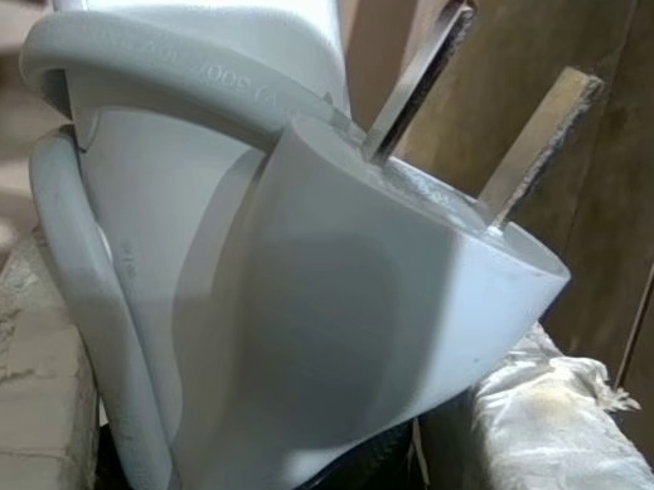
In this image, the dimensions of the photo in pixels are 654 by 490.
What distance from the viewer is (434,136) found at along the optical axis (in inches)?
29.27

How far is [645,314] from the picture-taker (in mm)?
494

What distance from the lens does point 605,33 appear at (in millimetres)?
556

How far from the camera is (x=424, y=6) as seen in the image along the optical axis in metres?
0.54

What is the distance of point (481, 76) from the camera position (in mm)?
685

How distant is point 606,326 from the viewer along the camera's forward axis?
52.1cm
